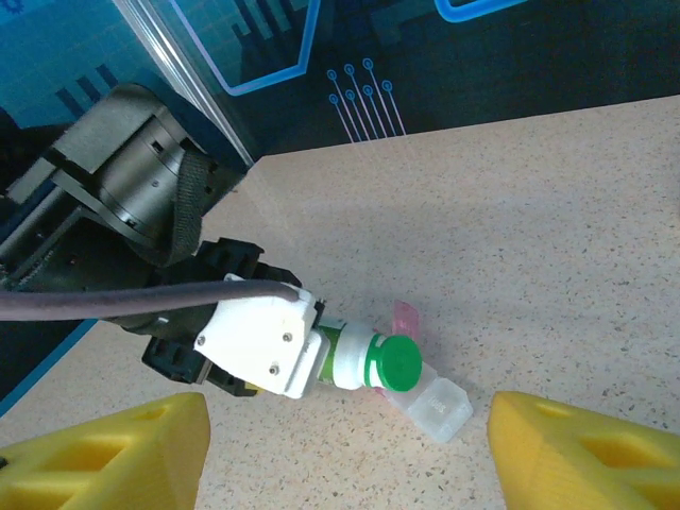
Operator: What distance is there between the white bottle seen at 351,356 and the pink vial seen at 406,317, in meters?
Robot: Just about 0.120 meters.
Operator: Compared with the green cap seen at 398,364, is the pink vial seen at 406,317 closer to the camera?
Robot: No
Operator: How far into the scene is the white bottle seen at 351,356, counting from the camera, in meters?
Robot: 0.276 meters.
Operator: What distance is the surface at 629,138 from the camera at, in meters?
Robot: It's roughly 0.437 meters from the lens.
Operator: is the camera less than 0.13 meters away from the surface at 100,259
Robot: No
Operator: Pick the nearer of the surface at 408,258 and the surface at 268,238.
Robot: The closer one is the surface at 408,258.
